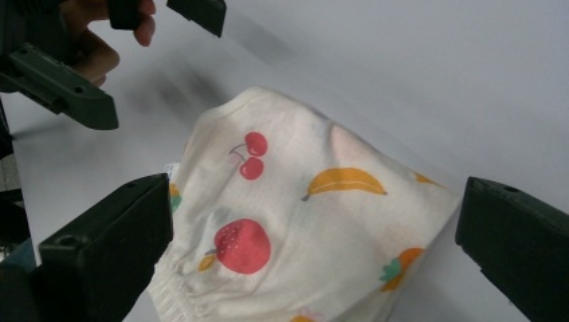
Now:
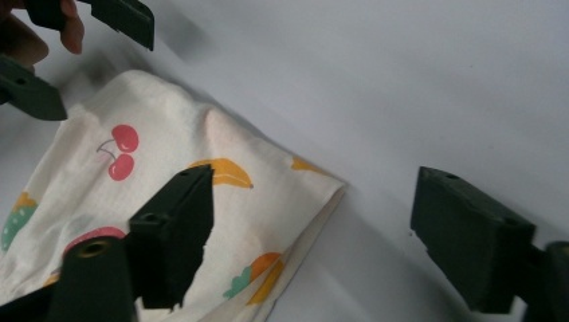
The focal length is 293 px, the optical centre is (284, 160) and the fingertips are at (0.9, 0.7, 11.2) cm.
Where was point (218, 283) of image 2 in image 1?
[365, 271]
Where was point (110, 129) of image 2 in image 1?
[244, 135]
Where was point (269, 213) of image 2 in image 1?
[405, 217]
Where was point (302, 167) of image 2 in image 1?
[425, 180]
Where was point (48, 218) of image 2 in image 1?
[197, 207]
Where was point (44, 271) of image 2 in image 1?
[197, 251]
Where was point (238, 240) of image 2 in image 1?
[377, 237]
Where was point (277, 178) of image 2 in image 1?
[409, 188]
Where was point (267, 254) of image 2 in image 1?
[411, 249]
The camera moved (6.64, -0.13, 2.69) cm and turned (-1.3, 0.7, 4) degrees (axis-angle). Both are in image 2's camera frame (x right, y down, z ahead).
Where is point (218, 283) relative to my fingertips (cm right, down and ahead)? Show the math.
In image 1: (365, 271)
Lens distortion: small
Without the rotation = (365, 271) rotated by (1.3, -0.7, -4) degrees = (368, 257)
Shift in x = 368 - 218 = 150 px
Pixels from centre = 368 - 284 = 84 px
Depth = (focal length * move right - pixels from centre * move ahead) / shift = (293 * 6.64 - 84 * 2.69) / 150 = (1945.52 - 225.96) / 150 = 1719.56 / 150 = 11.5 cm
Right of the camera = (x - centre x) * depth / focal length = (218 - 284) * 11.5 / 293 = -2.6 cm
Down from the camera = (y - centre y) * depth / focal length = (283 - 160) * 11.5 / 293 = 4.8 cm
Offset = (right, down, depth) - fingertips = (-2.6, 4.8, 11.5) - (0.9, 0.7, 11.2) = (-3.5, 4.1, 0.3) cm
Between the fingers? no
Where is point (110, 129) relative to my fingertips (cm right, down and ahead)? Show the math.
In image 1: (244, 135)
Lens distortion: small
Without the rotation = (244, 135) rotated by (1.3, -0.7, -4) degrees = (238, 131)
Shift in x = 238 - 110 = 128 px
Pixels from centre = 238 - 284 = -46 px
Depth = (focal length * move right - pixels from centre * move ahead) / shift = (293 * 6.64 - (-46) * 2.69) / 128 = (1945.52 - (-123.74)) / 128 = 2069.26 / 128 = 16.2 cm
Right of the camera = (x - centre x) * depth / focal length = (110 - 284) * 16.2 / 293 = -9.6 cm
Down from the camera = (y - centre y) * depth / focal length = (129 - 160) * 16.2 / 293 = -1.7 cm
Offset = (right, down, depth) - fingertips = (-9.6, -1.7, 16.2) - (0.9, 0.7, 11.2) = (-10.5, -2.4, 5.0) cm
Between the fingers? no
